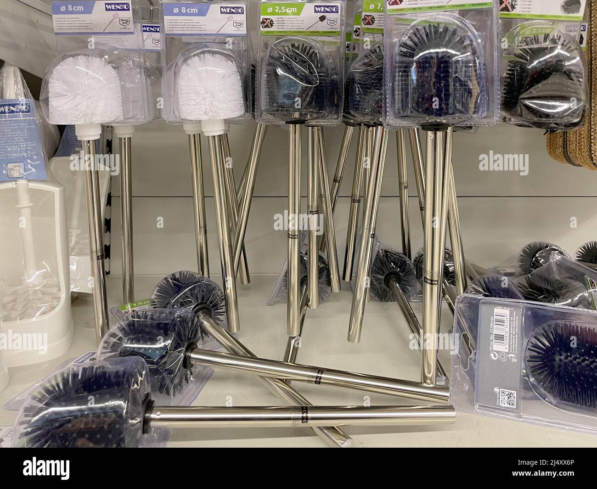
1. distance from camera to the chrome metal rod @ (301, 415)? No need to be exact. Tell me briefly.
67 cm from the camera.
2. Is the barcode @ (501, 330) nearer than 120 cm to the camera or not?
yep
3. Estimate the distance that separates the white bristle brush head @ (209, 89) and the plastic blister packaging @ (86, 415). No need to be exact. Tell me briefly.
Looks like 35 cm.
4. In the actual world, the toilet brush @ (140, 411) is how far from the chrome metal rod @ (301, 415)? No need to be exact. Answer in a sentence.
The distance is about 15 cm.
5. Guess how far the product label @ (498, 356) is from the lens. No need to be exact. Answer in a sentence.
The product label @ (498, 356) sits about 68 cm away.
